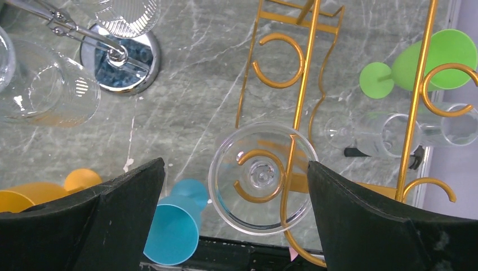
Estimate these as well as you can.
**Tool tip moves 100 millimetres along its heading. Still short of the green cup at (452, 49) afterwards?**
Yes

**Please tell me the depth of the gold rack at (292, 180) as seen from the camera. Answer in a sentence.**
The z-distance from the camera to the gold rack at (292, 180) is 162 millimetres.

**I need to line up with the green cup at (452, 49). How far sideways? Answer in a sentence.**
The arm's lateral step to align the jaws with the green cup at (452, 49) is 311 millimetres right.

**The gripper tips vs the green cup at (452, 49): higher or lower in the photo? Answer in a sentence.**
The gripper tips are lower in the photo.

